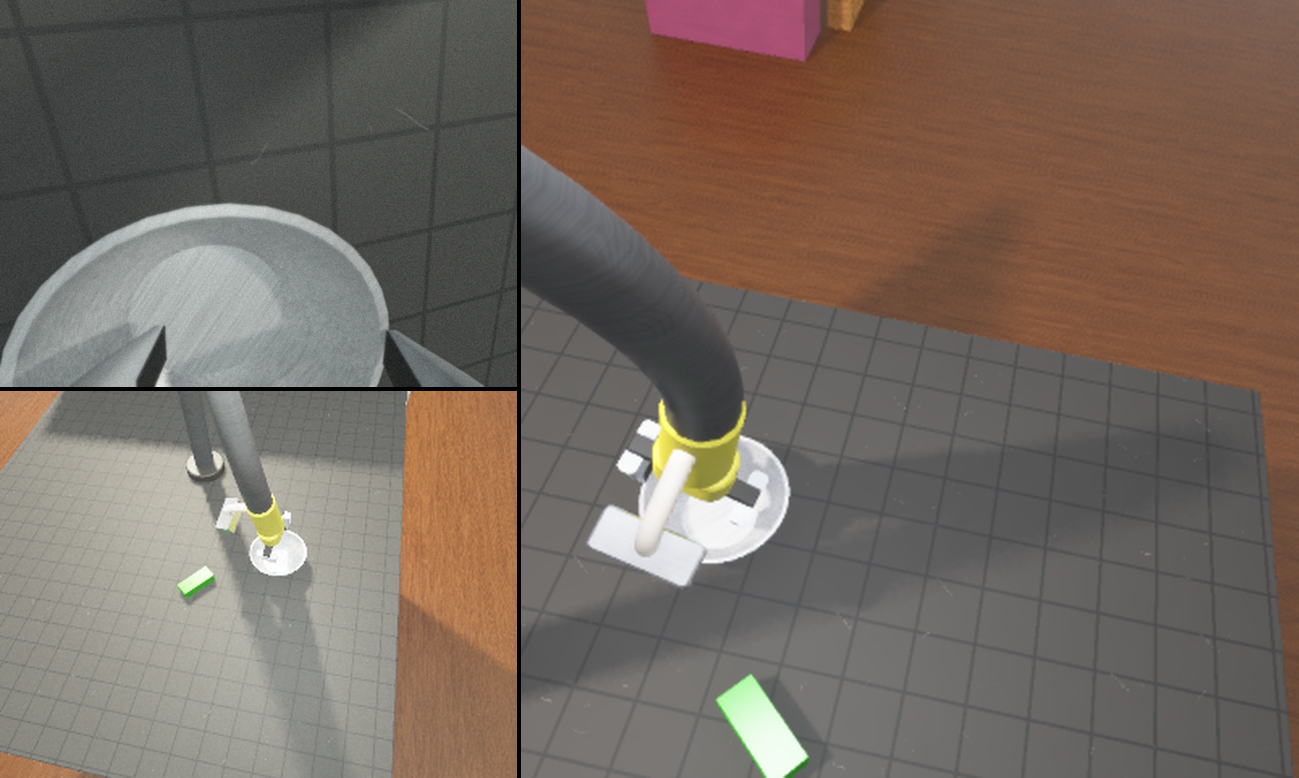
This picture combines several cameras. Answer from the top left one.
the bowl near (209,305)–point (262,85) distance - 3.2 inches
depth gap point (499,261) vs point (283,267) - 1.4 inches
shallower of point (21,301) and point (423,174) - point (21,301)
point (423,174) ↔ point (499,261) distance - 2.7 inches
estimated depth of the bowl near (209,305) - 4.8 inches
point (262,85) z-depth - 4.1 inches
camera-to-point (47,276) distance - 4.3 inches
